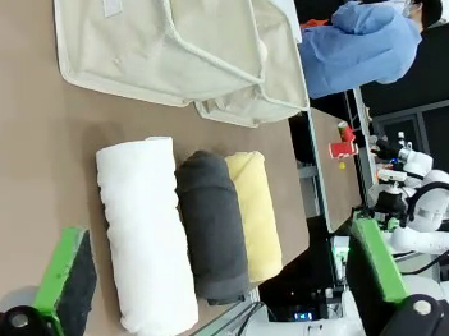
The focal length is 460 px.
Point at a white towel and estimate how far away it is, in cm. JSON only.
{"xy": [145, 234], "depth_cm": 44.3}
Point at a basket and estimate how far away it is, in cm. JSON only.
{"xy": [152, 10], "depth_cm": 42.7}
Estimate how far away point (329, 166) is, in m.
2.332
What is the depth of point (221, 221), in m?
0.593
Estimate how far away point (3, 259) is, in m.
0.343
